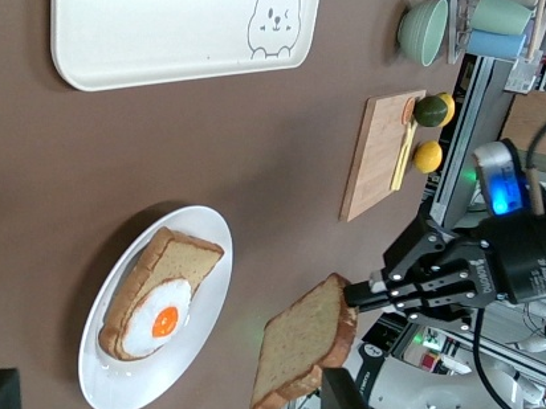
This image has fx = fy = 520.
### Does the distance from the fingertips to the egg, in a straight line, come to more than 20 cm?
Yes

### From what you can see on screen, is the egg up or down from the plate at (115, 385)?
up

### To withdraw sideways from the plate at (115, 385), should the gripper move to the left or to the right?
right

